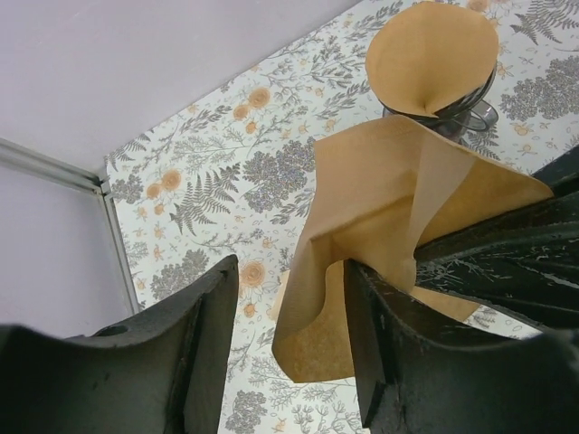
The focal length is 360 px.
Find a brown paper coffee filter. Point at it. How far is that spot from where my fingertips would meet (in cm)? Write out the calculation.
Where the fingertips would meet: at (290, 264), depth: about 14.9 cm
Brown paper coffee filter: at (435, 53), depth: about 34.2 cm
Forward = object depth - fingertip depth = 34.2 - 14.9 = 19.3 cm
Right of the fingertips: about 13.9 cm
Down from the fingertips: about -18.0 cm
Total distance = sqrt(forward^2 + right^2 + down^2) = sqrt(19.3^2 + 13.9^2 + (-18.0)^2) = 29.8 cm
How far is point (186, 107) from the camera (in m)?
0.67
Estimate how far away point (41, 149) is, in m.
0.61
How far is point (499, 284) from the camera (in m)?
0.11
